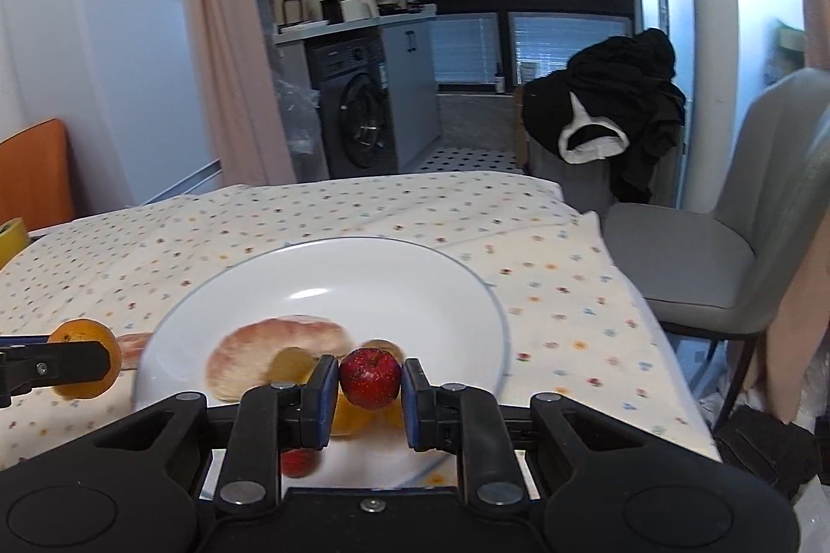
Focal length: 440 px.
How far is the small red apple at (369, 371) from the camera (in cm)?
14.2
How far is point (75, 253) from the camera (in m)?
0.468
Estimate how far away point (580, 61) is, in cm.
95.1
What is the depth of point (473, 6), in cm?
230.5
